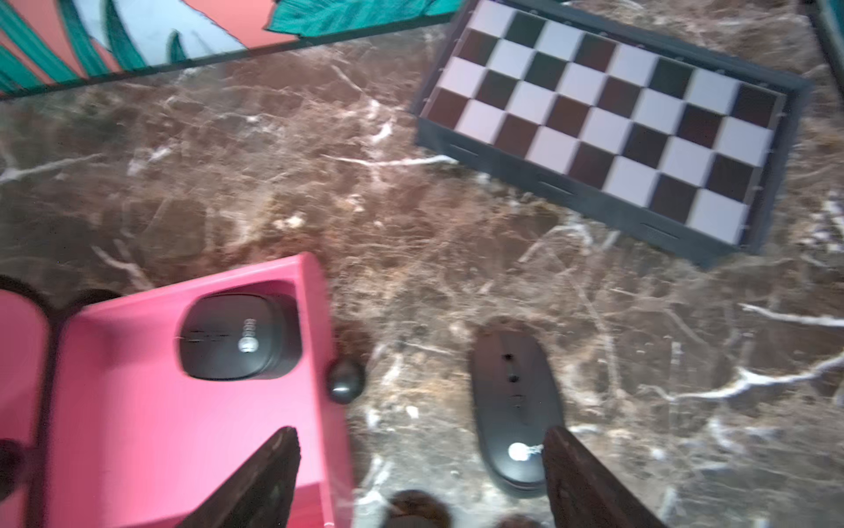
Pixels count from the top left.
Give the along-axis distance from the fingertip plane to the black mouse at 514,387.
8.0 cm
Camera view: the black mouse at 514,387 left or right of the gripper?
right
